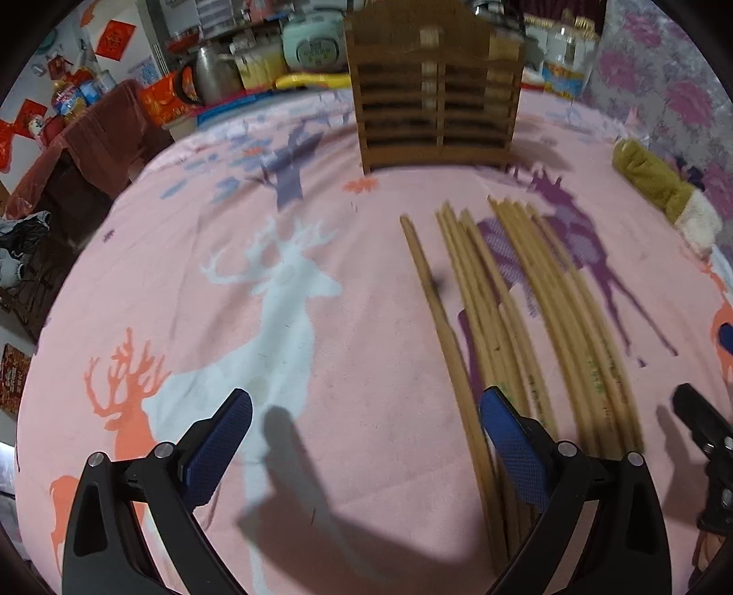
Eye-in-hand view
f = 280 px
**Estimate depth: the spot at pixel (390, 282). (Unit: mm) Tell me briefly.**
Maybe 157 mm.

**What distance separates the slatted wooden holder @ (435, 92) from the camera? (Unit: mm) Answer in a sentence.**
Its depth is about 170 mm.

**Estimate depth: the pink deer-print cloth @ (320, 366). (Unit: mm) Tell me briefly.**
About 133 mm from the camera.

**What's the as-the-crow-flies distance from the spot at pixel (420, 388) to the slatted wooden holder @ (435, 92)? (Unit: mm) Tell me briefly.**
Straight line: 218 mm.

**As seen in the photo, which lies farther from the camera: the spot at pixel (317, 527) or the spot at pixel (591, 179)? Tell me briefly.**
Farther: the spot at pixel (591, 179)

